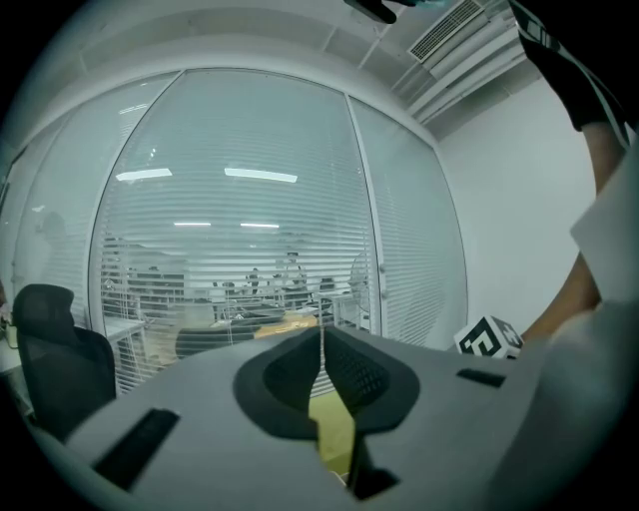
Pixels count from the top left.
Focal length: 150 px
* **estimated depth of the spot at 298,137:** 53.8 centimetres
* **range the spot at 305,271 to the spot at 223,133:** 61.0 centimetres
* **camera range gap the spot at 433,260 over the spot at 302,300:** 29.4 centimetres
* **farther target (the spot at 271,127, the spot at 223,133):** the spot at 271,127
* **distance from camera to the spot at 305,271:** 47.8 centimetres
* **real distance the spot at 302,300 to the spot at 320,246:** 19.2 centimetres
